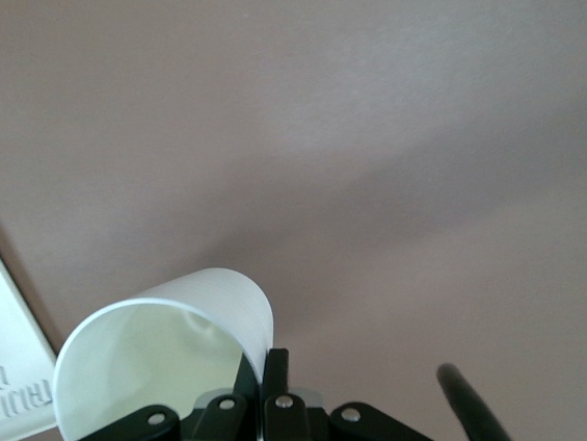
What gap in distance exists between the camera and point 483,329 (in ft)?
1.119

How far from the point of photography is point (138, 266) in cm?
35.0

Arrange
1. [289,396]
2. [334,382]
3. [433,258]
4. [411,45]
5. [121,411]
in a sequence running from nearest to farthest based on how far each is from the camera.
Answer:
[289,396] → [121,411] → [411,45] → [433,258] → [334,382]

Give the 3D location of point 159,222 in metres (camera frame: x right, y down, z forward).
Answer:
(-0.114, 0.001, 0.341)

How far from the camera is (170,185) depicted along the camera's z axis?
334 mm

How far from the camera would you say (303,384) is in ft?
1.187

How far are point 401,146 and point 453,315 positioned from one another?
15.0 centimetres

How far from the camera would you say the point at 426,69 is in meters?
0.304

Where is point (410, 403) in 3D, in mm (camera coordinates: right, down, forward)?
(105, 164, 359)

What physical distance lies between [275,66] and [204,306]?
22.8cm

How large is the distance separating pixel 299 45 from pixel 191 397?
0.829 feet

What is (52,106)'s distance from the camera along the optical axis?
1.073 ft

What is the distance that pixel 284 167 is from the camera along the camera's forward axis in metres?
0.325

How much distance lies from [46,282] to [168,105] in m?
0.197

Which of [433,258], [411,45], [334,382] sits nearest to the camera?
[411,45]

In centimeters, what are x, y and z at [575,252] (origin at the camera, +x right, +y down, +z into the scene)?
(22.8, 2.6, 32.3)

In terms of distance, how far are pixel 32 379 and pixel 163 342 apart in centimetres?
27.3

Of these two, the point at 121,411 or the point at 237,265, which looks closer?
the point at 121,411

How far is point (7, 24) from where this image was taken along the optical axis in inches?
12.45

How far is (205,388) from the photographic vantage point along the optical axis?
196 millimetres

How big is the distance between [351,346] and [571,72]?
0.276 metres

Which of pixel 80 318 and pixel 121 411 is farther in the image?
pixel 80 318

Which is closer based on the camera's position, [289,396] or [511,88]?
[289,396]
